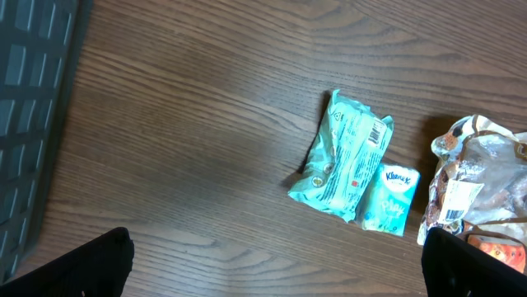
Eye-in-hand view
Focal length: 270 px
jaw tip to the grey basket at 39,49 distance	215 mm
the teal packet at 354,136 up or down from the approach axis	down
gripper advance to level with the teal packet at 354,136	180 mm
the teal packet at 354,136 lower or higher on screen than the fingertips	higher
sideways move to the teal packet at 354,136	right by 92 mm
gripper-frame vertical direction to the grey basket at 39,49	up
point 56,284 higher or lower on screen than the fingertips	lower
